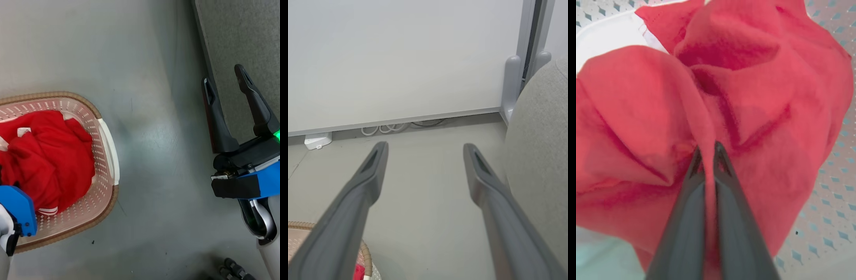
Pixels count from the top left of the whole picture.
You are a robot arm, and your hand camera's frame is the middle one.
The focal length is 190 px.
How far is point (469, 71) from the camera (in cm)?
54.0
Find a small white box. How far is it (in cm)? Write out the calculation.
Location: (317, 140)
Opposite edges: (304, 143), (331, 139)
Apparent span = sqrt((331 - 304)**2 + (143 - 139)**2) = 27 px
Actual span ~ 9.8 cm
Depth = focal length * actual span / apparent span = 190 * 9.8 / 27 = 69.0 cm
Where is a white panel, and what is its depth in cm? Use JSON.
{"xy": [355, 58], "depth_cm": 51.5}
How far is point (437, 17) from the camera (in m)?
0.448
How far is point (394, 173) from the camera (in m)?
0.584
